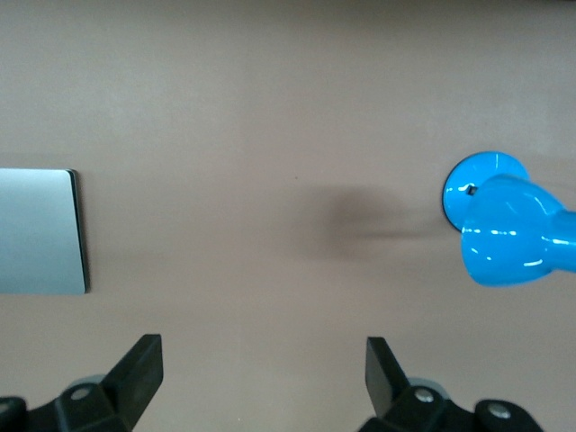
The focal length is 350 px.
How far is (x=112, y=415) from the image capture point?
0.093 metres

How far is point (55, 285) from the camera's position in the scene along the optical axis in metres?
0.584

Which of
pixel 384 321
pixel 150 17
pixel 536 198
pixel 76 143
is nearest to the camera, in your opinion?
pixel 536 198

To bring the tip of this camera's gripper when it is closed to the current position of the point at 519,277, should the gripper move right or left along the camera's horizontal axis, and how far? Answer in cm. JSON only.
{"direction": "right", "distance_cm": 23.1}

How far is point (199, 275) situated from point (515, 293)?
1.814 feet

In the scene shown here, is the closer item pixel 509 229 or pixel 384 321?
pixel 509 229

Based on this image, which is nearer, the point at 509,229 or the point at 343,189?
the point at 509,229

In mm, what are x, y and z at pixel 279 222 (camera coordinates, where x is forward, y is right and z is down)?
(576, -18, 9)

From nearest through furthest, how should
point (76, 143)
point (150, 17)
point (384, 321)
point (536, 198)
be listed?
point (536, 198)
point (150, 17)
point (76, 143)
point (384, 321)

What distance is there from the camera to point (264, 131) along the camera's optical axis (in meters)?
0.546

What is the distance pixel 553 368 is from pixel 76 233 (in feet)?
2.879

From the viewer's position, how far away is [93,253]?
581 millimetres

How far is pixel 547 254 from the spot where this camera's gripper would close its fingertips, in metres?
0.281

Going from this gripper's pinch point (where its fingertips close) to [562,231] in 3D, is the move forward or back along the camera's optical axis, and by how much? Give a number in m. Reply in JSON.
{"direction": "forward", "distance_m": 0.133}

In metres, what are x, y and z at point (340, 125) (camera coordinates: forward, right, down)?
(0.546, 0.079, -0.144)

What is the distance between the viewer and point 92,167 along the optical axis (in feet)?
1.813

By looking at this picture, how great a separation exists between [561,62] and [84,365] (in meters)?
0.942

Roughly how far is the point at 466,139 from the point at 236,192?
1.244ft

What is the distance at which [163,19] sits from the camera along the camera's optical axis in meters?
0.512

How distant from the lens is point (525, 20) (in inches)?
20.45

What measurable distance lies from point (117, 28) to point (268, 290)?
0.470 meters

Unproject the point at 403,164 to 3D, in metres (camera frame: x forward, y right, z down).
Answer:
(0.560, 0.183, -0.086)

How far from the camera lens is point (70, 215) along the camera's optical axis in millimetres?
559

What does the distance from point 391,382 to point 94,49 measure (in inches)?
23.79

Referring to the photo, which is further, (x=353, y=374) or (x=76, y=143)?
(x=353, y=374)

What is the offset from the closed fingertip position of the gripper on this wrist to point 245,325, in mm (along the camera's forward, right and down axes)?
(448, -68, 130)

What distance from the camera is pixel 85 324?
0.607 metres
